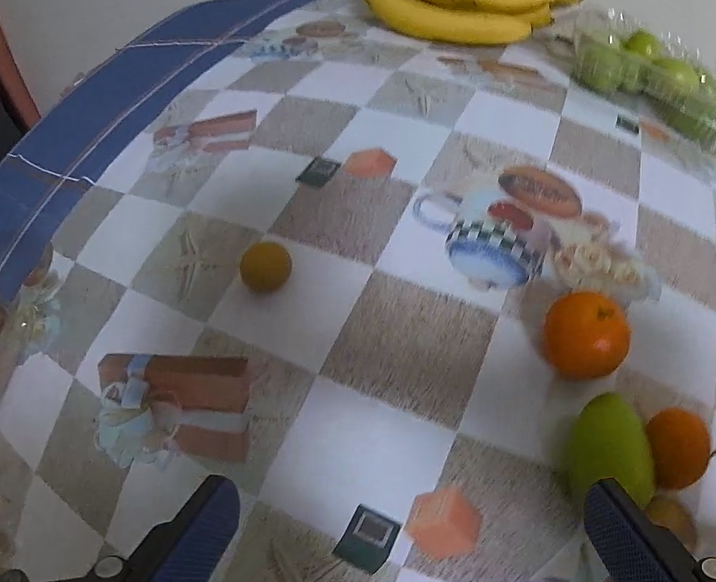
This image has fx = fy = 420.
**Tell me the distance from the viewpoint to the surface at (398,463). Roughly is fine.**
The camera is 16cm from the surface at (398,463).

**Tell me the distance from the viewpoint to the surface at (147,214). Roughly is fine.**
The camera is 25cm from the surface at (147,214).

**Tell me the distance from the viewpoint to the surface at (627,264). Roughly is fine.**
The camera is 20cm from the surface at (627,264).

